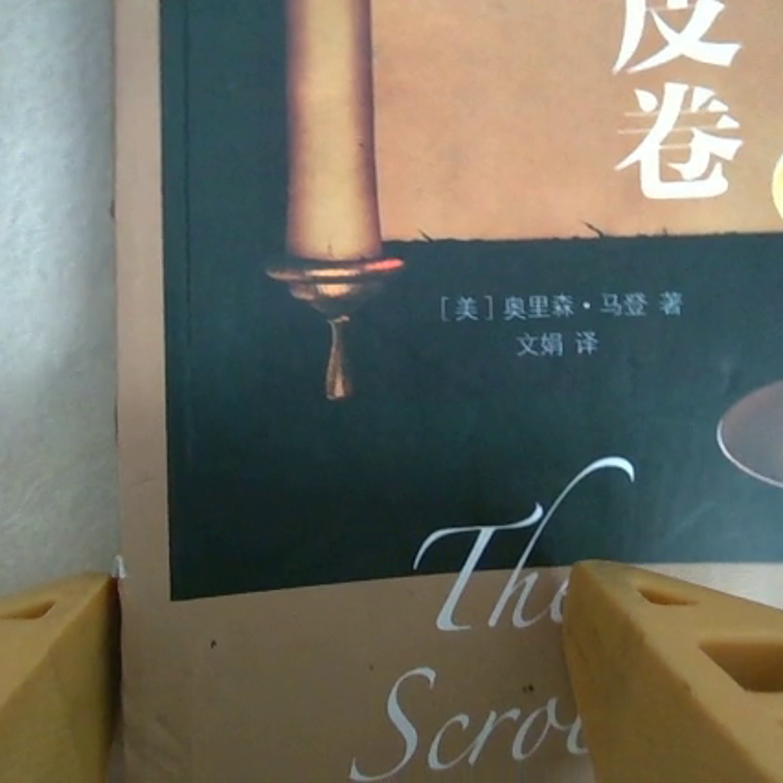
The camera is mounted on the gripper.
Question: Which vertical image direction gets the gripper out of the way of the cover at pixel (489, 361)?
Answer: down

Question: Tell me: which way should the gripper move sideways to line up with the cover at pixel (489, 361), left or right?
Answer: right

